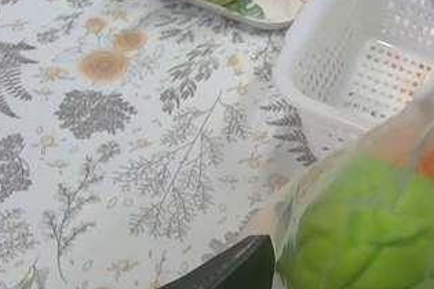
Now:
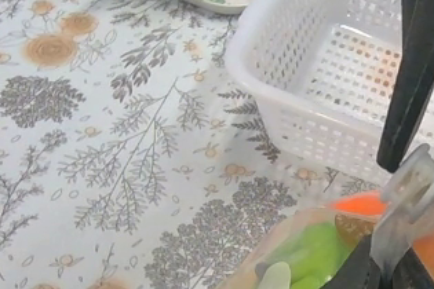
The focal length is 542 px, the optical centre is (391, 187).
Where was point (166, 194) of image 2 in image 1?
[213, 203]
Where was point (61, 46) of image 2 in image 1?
[113, 61]
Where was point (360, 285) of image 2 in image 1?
on the gripper
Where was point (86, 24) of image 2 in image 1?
[135, 40]
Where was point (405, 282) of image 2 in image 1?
on the gripper
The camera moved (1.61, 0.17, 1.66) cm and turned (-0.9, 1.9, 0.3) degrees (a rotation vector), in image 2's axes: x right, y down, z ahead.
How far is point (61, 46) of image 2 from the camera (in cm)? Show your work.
Match in image 1: (113, 61)
Lens distortion: too large to triangulate
Estimated depth ≈ 47.9 cm
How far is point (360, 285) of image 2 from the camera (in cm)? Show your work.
Match in image 1: it moves with the camera, so can't triangulate
Estimated depth ≈ 10.5 cm
